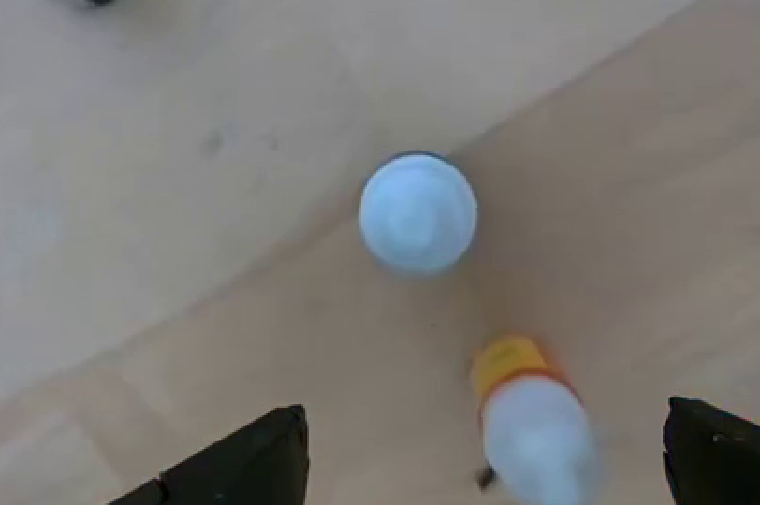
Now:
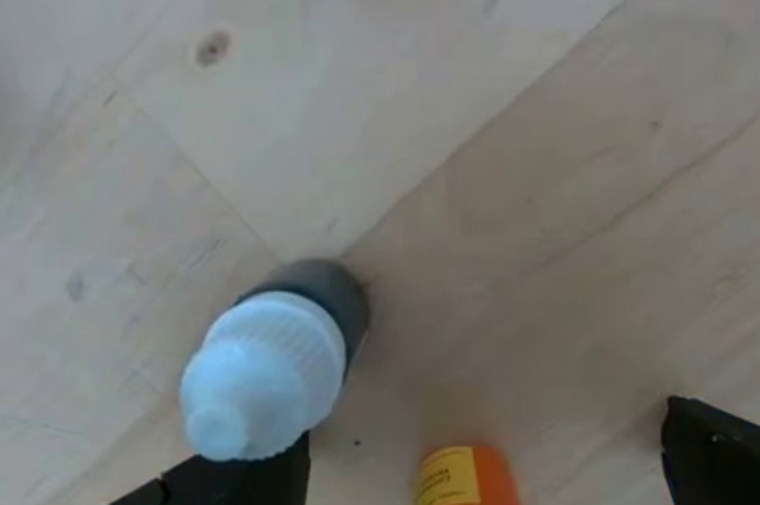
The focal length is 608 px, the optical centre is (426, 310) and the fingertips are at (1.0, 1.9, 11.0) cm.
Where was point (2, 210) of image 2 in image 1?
[161, 67]
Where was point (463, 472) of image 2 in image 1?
[527, 351]
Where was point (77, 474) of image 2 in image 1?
[181, 309]
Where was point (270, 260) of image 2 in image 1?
[388, 148]
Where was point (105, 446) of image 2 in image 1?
[216, 285]
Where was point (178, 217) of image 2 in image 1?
[316, 101]
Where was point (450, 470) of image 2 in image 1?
[515, 350]
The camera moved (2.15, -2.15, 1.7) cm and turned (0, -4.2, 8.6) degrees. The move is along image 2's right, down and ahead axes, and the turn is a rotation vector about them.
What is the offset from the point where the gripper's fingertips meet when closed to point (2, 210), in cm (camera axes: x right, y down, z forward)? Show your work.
Match in image 1: (161, 67)
Lens distortion: small
With the camera's turn undone = (161, 67) rotated by (0, 4.2, -8.6) degrees = (180, 112)
Parallax in x = 180 - 2 = 178 px
Pixels from centre = 180 - 426 = -246 px
Depth = (focal length * move right - pixels from centre * move ahead) / parallax = (608 * 2.15 - (-246) * 1.7) / 178 = (1307.2 - (-418.2)) / 178 = 1725.4 / 178 = 9.7 cm
Right of the camera = (x - centre x) * depth / focal length = (2 - 426) * 9.7 / 608 = -6.8 cm
Down from the camera = (y - centre y) * depth / focal length = (210 - 310) * 9.7 / 608 = -1.6 cm
Offset = (right, down, depth) - fingertips = (-6.8, -1.6, 9.7) - (1.0, 1.9, 11.0) = (-7.8, -3.5, -1.3) cm
Between the fingers? no
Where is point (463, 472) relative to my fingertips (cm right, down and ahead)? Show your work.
Match in image 1: (527, 351)
Lens distortion: small
With the camera's turn undone = (527, 351) rotated by (0, 4.2, -8.6) degrees = (578, 332)
Parallax in y = 332 - 472 = -140 px
Pixels from centre = 332 - 310 = 22 px
Depth = (focal length * move down - pixels from centre * move ahead) / parallax = (608 * (-2.15) - 22 * 1.7) / (-140) = (-1307.2 - 37.4) / (-140) = -1344.6 / (-140) = 9.6 cm
Right of the camera = (x - centre x) * depth / focal length = (463 - 426) * 9.6 / 608 = 0.6 cm
Down from the camera = (y - centre y) * depth / focal length = (472 - 310) * 9.6 / 608 = 2.6 cm
Offset = (right, down, depth) - fingertips = (0.6, 2.6, 9.6) - (1.0, 1.9, 11.0) = (-0.4, 0.7, -1.4) cm
Between the fingers? yes
